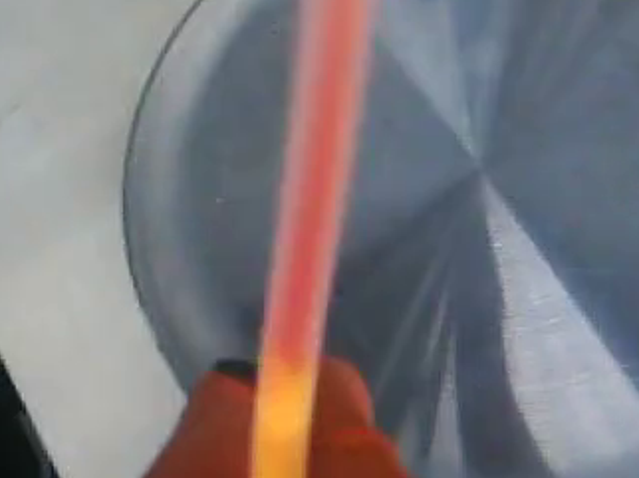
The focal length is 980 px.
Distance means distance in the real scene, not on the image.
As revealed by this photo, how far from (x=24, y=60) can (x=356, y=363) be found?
7.63 inches

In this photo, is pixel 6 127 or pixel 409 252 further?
pixel 6 127

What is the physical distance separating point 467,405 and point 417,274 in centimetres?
4.7

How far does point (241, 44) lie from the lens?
376 mm

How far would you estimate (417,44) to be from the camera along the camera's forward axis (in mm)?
372

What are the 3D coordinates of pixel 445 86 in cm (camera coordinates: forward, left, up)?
(36.5, -4.7, 5.7)

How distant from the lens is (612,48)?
358mm

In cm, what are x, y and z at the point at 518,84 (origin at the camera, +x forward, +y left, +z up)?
(36.0, -7.3, 5.7)

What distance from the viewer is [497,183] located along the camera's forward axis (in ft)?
1.143

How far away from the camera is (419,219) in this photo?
1.141 ft

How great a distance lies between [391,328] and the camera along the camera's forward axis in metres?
0.335

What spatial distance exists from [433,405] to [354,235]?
6.5cm

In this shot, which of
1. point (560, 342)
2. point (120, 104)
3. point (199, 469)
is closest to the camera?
point (199, 469)

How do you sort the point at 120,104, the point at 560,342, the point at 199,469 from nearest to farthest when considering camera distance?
the point at 199,469 < the point at 560,342 < the point at 120,104

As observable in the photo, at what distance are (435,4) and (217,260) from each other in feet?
0.427

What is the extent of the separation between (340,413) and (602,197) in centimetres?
25.8

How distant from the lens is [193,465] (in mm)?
90

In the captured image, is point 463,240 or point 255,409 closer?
point 255,409

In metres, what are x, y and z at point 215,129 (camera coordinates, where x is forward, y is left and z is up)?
(0.367, 0.040, 0.041)

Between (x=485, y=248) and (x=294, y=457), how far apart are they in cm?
25.4

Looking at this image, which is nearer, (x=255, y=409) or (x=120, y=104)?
(x=255, y=409)

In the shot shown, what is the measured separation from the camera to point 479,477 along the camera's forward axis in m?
0.313

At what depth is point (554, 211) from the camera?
34.1 centimetres
